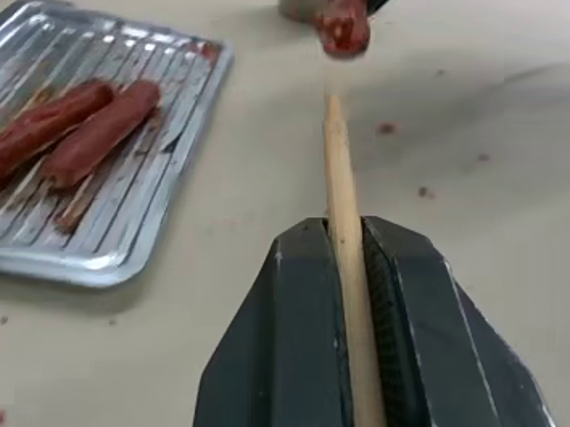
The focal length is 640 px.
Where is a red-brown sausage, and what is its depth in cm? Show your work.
Pixel: (342, 21)
Endpoints: (314, 21), (367, 19)
Apparent size = sqrt((367 - 314)^2 + (21 - 19)^2) = 53 px
Physical size ≈ 2.6 cm
Distance from the camera = focal length * physical size / apparent size = 640 * 2.6 / 53 = 31.4 cm
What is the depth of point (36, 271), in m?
0.224
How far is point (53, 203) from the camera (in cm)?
26.0
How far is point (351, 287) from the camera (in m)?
0.083
